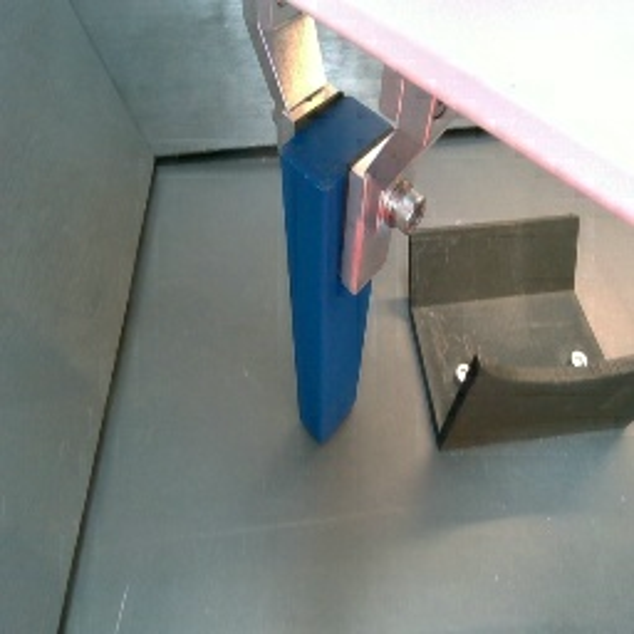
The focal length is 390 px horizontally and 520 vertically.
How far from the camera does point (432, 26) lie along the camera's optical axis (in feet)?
0.230

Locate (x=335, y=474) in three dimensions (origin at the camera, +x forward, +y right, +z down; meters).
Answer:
(0.231, 0.015, 0.069)

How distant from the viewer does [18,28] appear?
0.936ft

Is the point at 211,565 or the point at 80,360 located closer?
the point at 211,565

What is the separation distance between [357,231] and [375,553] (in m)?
0.146

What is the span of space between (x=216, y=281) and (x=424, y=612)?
213 millimetres

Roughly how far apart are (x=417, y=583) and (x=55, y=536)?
192mm

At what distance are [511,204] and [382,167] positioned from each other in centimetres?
26.5

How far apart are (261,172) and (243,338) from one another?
136 mm

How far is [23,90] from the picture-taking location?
0.272 m

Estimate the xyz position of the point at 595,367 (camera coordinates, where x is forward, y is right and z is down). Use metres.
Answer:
(0.192, 0.143, 0.018)

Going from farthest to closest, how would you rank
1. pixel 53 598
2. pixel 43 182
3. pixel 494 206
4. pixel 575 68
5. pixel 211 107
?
pixel 211 107, pixel 494 206, pixel 43 182, pixel 53 598, pixel 575 68

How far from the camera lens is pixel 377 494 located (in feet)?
0.738

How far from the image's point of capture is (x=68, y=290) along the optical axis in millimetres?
252

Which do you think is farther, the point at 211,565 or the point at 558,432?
the point at 558,432

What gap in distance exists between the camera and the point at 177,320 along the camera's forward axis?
0.928 ft

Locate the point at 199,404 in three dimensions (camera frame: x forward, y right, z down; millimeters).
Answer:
(252, -72, 42)

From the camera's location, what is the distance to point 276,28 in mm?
112

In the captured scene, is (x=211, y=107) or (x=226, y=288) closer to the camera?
(x=226, y=288)

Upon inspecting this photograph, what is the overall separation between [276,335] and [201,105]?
18.8cm

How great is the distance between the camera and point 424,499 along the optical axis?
0.223 m

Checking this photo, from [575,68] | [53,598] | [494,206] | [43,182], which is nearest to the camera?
[575,68]

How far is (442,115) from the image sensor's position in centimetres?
9.7
